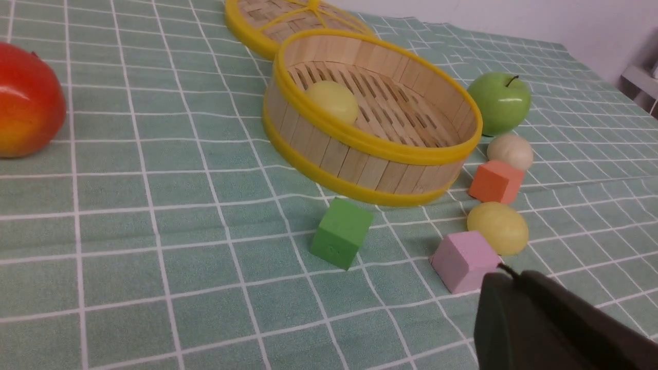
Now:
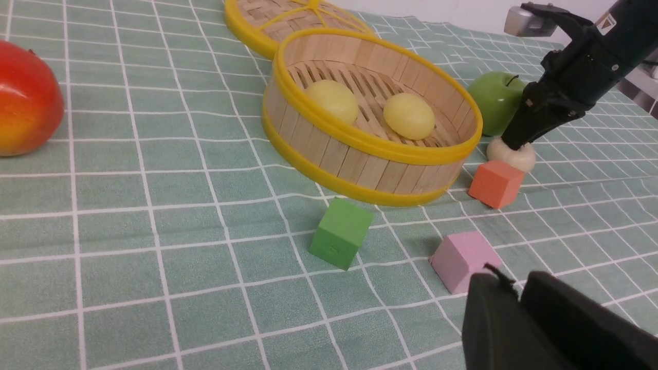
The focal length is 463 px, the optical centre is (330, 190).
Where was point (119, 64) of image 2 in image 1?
[120, 65]
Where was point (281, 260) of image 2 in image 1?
[281, 260]
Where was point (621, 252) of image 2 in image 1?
[621, 251]
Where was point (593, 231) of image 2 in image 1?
[593, 231]
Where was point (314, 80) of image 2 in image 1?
[315, 81]
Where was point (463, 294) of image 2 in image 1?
[464, 293]
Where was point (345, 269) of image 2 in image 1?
[346, 269]
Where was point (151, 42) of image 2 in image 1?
[152, 43]
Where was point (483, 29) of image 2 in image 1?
[484, 29]
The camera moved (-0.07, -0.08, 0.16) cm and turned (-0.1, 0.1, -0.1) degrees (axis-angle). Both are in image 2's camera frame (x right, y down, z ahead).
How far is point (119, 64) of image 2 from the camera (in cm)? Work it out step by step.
In image 1: (120, 65)
Lens distortion: small
Corrected for the turn = (120, 65) rotated by (0.1, -0.1, 0.1) degrees = (119, 64)
Disparity in x = 119 - 119 = 0 px, too small to triangulate
Depth by eye ≈ 44.9 cm
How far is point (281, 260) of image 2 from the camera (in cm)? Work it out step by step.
In image 1: (281, 260)
Lens distortion: small
Corrected for the turn = (281, 260) rotated by (0.1, -0.1, 0.1) degrees = (280, 259)
Disparity in x = 280 - 281 = -1 px, too small to triangulate
Depth by eye ≈ 33.8 cm
